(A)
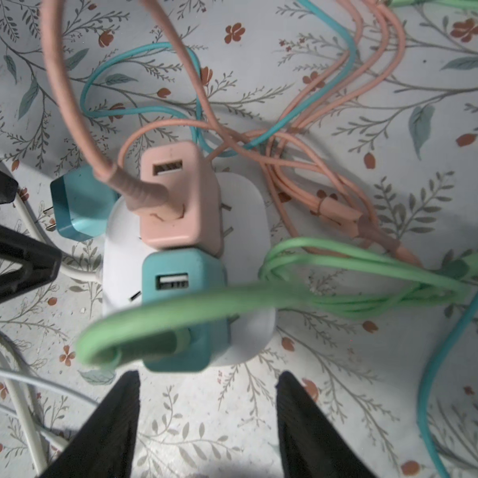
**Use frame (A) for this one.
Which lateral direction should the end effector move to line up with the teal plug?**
Left.

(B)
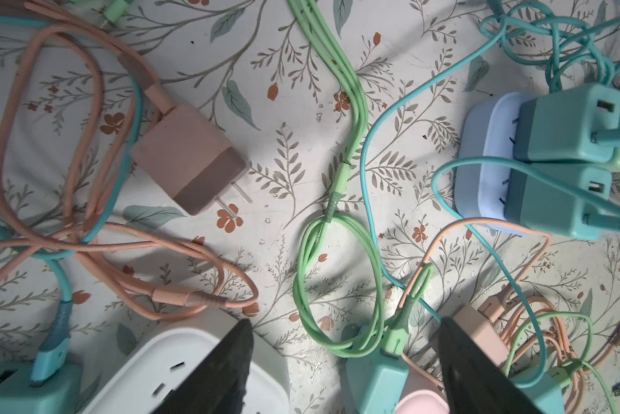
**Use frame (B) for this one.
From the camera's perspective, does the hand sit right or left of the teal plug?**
Left.

